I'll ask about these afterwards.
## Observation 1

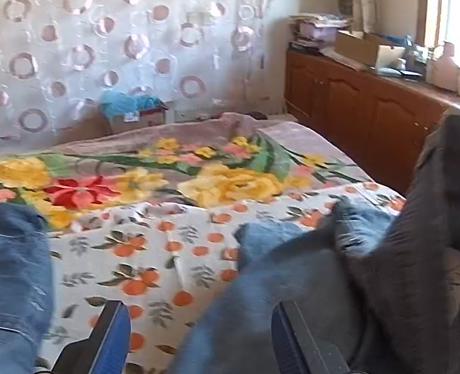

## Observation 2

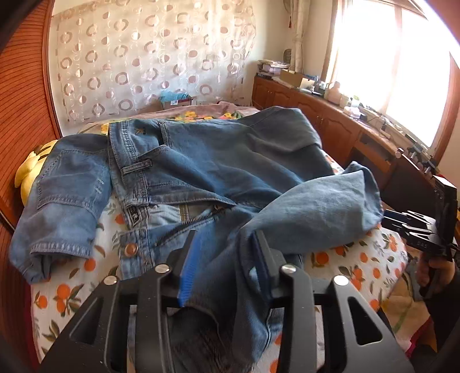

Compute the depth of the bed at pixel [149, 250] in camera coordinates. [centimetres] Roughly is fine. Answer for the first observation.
41
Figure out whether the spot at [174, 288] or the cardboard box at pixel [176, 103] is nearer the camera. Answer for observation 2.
spot at [174, 288]
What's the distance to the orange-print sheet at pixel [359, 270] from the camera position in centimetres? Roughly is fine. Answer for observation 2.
19
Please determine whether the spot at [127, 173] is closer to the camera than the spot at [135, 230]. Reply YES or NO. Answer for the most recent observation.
NO
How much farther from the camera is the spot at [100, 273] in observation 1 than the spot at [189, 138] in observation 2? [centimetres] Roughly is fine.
9
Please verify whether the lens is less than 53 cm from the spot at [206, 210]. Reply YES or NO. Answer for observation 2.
YES
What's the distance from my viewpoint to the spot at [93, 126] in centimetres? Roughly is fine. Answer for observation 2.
90
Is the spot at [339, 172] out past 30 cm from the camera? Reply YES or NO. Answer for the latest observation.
YES
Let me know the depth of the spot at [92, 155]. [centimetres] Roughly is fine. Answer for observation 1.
121
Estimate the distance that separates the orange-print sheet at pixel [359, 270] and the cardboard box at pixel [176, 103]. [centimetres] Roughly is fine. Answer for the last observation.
183
